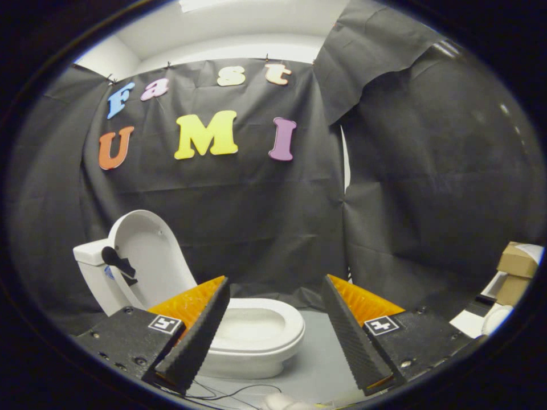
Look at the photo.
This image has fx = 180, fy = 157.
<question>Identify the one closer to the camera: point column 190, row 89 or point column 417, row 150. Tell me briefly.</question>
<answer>It looks like point column 417, row 150 is nearer.</answer>
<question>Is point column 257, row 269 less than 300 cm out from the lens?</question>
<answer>Yep.</answer>
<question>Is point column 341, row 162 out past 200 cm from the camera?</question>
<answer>Nope.</answer>
